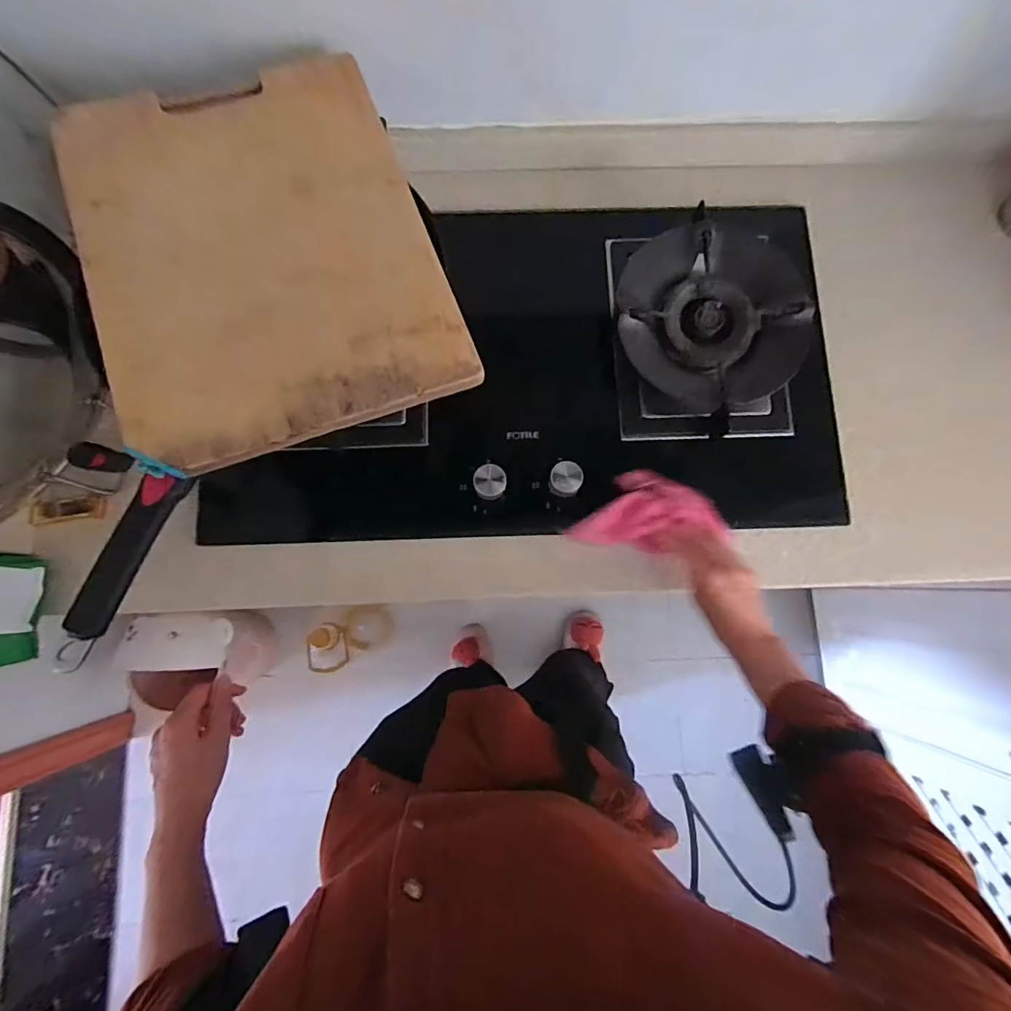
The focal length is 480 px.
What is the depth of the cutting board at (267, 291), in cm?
45.4
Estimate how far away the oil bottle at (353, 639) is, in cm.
113.9
